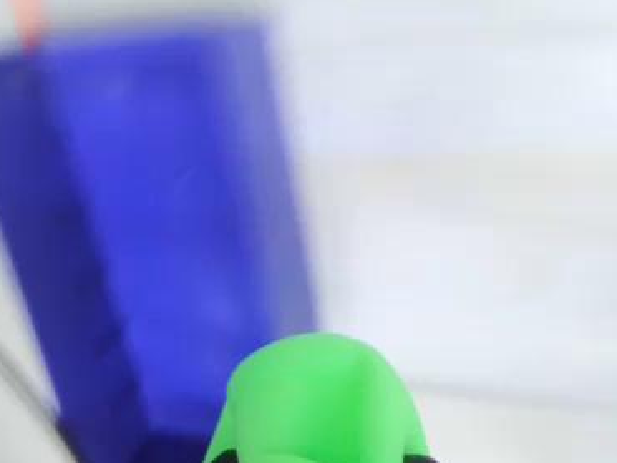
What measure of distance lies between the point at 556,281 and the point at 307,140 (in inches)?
4.81

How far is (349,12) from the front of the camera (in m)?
0.248

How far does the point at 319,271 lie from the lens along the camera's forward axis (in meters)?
0.273

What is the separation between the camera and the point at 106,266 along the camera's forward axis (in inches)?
12.39

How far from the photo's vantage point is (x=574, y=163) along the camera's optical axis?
233 millimetres

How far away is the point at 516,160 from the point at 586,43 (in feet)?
0.150

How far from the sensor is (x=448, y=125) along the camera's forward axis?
0.244 metres

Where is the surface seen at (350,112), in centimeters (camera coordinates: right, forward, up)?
(1.8, 25.6, 5.1)

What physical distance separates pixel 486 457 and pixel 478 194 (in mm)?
126

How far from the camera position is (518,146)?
9.35 inches

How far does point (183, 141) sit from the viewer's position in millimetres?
282

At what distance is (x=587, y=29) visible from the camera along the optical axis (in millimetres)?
223

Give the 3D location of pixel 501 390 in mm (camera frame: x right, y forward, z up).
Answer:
(88, 260, -73)

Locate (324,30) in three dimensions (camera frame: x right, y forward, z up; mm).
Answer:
(6, 253, 83)

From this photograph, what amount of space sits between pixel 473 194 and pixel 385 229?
0.040 meters

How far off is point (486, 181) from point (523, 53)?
49 mm

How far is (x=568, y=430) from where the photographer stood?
0.836ft

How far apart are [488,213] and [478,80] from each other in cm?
5.3
